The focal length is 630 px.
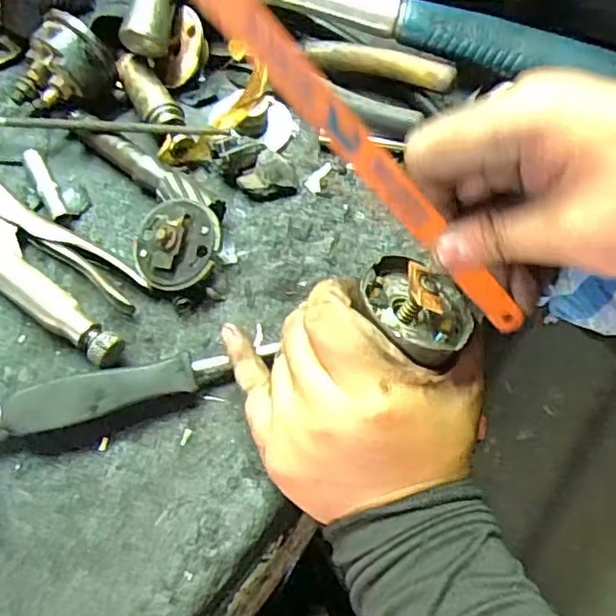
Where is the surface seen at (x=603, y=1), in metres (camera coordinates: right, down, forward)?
(0.186, -0.192, 0.396)

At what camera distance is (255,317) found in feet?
1.08

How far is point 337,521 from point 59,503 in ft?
0.41

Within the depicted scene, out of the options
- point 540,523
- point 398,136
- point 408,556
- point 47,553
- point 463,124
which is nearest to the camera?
point 463,124

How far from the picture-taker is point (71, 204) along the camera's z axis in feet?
1.17

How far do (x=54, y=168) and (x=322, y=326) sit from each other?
0.706ft

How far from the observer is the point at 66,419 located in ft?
0.91

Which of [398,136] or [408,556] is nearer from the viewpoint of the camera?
[408,556]

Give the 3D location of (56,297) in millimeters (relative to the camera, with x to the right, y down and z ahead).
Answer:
(-123, -5, 311)

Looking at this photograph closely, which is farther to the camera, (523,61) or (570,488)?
(570,488)

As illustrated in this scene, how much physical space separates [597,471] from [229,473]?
101.2 centimetres

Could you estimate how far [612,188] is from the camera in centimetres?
19.3

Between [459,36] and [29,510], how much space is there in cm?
34.4

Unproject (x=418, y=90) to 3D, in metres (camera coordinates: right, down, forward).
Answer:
(0.067, -0.132, 0.382)

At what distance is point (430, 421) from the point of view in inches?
9.79

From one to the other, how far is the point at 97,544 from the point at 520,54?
350 millimetres

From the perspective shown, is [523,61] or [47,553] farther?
[523,61]

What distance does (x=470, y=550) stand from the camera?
0.780 feet

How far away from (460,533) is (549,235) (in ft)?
0.39

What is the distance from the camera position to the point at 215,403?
1.005 feet

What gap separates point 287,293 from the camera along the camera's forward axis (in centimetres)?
33.5

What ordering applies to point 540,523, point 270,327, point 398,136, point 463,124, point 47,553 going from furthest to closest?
point 540,523 > point 398,136 > point 270,327 > point 47,553 > point 463,124

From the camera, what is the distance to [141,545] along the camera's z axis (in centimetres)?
27.2
